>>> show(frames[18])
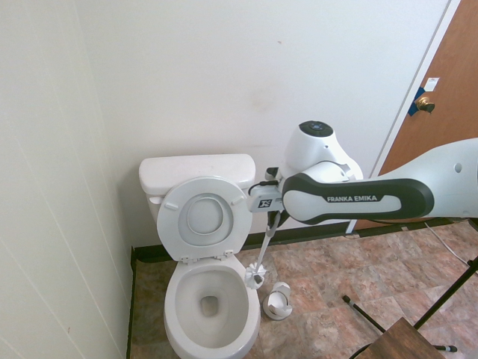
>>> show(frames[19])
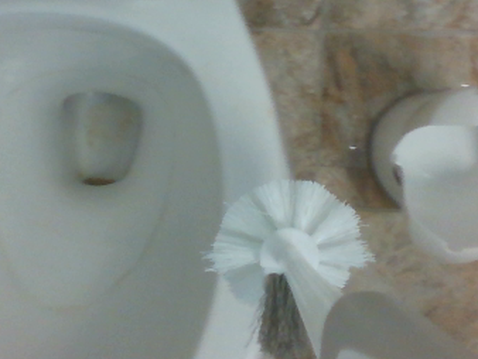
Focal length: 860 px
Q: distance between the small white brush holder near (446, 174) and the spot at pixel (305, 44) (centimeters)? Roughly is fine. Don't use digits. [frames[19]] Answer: Twenty-two centimetres.
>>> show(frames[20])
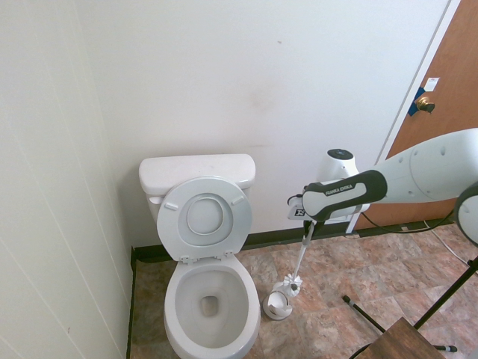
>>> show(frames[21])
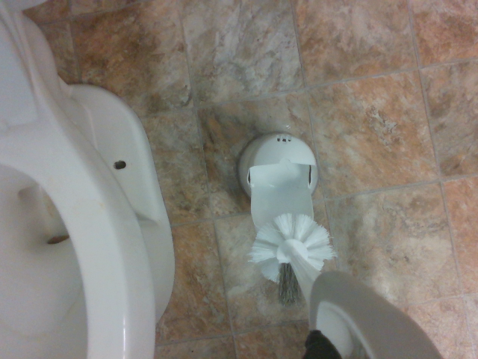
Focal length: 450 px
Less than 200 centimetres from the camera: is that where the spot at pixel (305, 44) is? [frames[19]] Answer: Yes.
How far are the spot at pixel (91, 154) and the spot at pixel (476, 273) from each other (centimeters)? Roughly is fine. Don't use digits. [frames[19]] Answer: Forty-four centimetres.
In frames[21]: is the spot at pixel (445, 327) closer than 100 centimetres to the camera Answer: Yes.
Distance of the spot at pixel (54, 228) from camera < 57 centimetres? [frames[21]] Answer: No.
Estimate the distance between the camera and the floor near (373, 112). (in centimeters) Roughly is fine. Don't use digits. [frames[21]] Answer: Eighty-three centimetres.
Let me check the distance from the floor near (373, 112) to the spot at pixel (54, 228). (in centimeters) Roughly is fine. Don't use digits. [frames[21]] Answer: Fifty-nine centimetres.
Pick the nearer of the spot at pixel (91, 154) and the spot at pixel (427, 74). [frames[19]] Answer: The spot at pixel (91, 154).
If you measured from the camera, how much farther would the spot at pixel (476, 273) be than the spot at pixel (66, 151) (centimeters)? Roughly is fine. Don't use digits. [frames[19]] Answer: Fourteen centimetres.
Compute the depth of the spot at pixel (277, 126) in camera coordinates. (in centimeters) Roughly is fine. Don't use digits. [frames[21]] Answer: Eighty-three centimetres.
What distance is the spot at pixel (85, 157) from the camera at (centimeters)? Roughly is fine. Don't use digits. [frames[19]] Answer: Eighty-five centimetres.
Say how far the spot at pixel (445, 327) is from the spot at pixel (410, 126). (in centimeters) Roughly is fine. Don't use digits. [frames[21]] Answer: Thirty-six centimetres.
